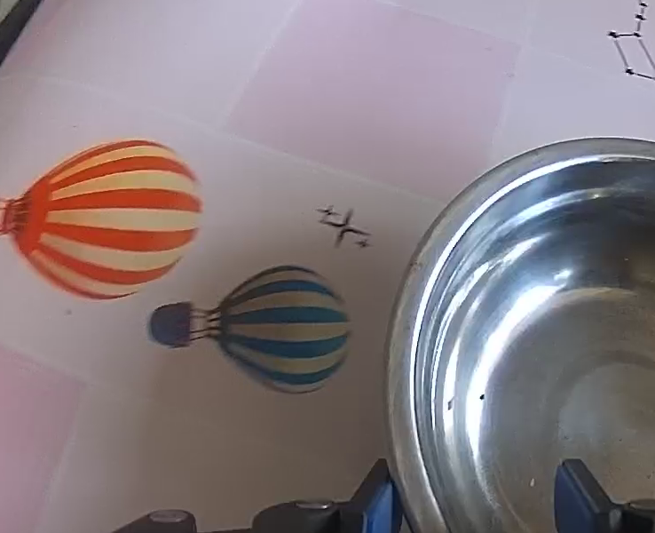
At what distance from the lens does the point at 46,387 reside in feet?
0.639

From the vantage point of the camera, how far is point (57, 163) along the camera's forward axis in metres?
0.231

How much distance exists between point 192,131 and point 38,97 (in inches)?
2.79

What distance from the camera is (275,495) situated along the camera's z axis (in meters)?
0.185

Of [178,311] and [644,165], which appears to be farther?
[178,311]

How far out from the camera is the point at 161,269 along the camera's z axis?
21.6 cm

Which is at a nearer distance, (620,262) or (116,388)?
(620,262)

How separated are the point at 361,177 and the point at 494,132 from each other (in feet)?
0.193

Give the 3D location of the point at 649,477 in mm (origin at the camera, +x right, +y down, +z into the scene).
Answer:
(85, 57, 157)

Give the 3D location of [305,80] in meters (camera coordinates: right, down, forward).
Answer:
(-0.011, -0.074, 0.258)

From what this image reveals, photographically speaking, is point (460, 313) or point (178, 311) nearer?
point (460, 313)

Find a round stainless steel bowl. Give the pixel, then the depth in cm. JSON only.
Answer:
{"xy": [643, 372], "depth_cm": 16.9}

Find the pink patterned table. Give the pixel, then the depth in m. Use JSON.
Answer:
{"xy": [138, 52], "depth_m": 0.259}

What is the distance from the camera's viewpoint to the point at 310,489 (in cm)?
18.6

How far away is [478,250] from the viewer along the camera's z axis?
166 mm

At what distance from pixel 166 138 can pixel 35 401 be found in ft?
0.344

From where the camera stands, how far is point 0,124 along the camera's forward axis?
24.0cm

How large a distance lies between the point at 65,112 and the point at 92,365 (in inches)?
4.11

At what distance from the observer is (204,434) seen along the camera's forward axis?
0.192 m
